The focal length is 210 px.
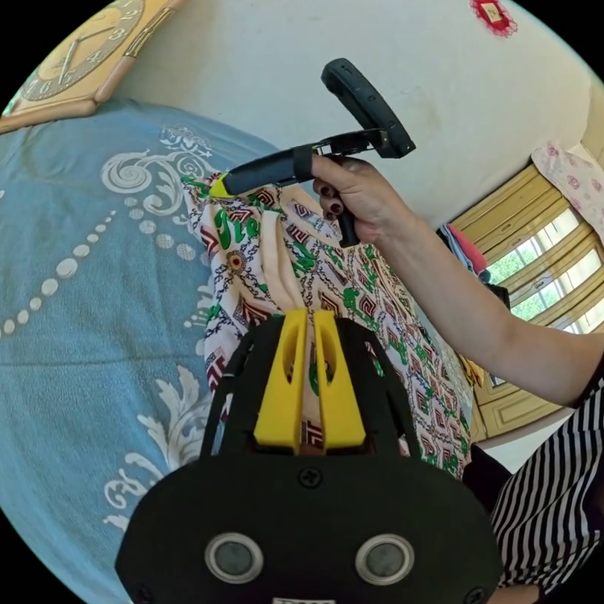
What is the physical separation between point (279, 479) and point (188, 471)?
0.089ft

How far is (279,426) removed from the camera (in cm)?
6.2

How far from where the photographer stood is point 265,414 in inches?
2.58

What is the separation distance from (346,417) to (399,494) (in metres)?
0.03

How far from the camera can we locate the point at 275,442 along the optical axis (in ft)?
0.19

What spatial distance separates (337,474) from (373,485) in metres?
0.01

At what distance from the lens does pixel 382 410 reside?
2.56 inches

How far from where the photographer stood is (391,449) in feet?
0.17

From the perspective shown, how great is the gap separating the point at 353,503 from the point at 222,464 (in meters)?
0.04

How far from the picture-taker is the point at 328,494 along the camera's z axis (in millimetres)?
39

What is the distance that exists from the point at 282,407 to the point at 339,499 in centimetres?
3.7

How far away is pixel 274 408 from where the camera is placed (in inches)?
2.68

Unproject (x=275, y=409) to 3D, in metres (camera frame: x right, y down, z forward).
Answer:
(-0.010, 0.038, 0.068)

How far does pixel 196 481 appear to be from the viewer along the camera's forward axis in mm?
40

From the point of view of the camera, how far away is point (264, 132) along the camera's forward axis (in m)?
0.48

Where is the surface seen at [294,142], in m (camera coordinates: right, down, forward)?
(-0.026, -0.491, 0.540)

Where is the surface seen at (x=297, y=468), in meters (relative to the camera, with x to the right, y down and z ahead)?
(-0.002, 0.044, 0.045)
